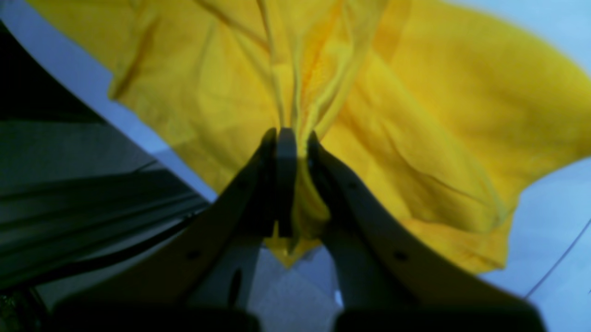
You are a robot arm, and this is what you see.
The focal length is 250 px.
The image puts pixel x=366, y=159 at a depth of 0.156 meters.
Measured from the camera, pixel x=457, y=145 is 0.143 meters away.
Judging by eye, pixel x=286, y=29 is 0.149 meters from the camera.
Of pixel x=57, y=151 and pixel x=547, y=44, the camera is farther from pixel x=57, y=151.
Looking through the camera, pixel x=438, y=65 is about 0.144 meters away.
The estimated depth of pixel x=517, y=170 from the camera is 0.143 meters.
